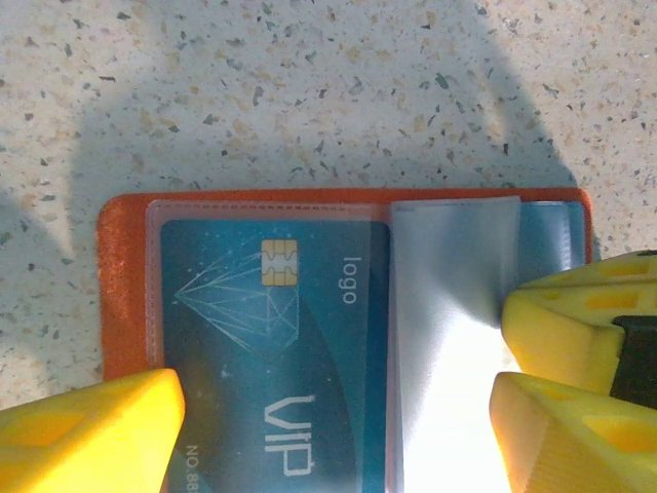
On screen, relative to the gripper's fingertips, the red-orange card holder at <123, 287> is higher.
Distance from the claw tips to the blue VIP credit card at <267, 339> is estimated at 21 millimetres.
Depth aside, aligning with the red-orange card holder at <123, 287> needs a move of 50 millimetres left and 21 millimetres up.
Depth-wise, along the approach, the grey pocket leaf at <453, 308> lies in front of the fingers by 25 millimetres.
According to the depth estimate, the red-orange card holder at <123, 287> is 94 millimetres from the camera.
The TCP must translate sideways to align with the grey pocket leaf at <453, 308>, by 33 millimetres right.
